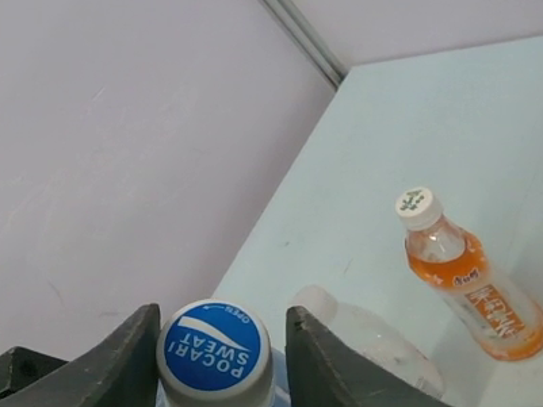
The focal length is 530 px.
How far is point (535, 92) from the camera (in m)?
0.643
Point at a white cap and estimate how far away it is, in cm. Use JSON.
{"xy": [417, 207], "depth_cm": 38.1}
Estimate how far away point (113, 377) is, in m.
0.092
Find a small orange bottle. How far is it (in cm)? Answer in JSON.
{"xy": [505, 321], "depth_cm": 43.9}
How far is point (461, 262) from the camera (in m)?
0.391
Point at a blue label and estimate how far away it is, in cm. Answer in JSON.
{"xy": [213, 341], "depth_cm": 13.4}
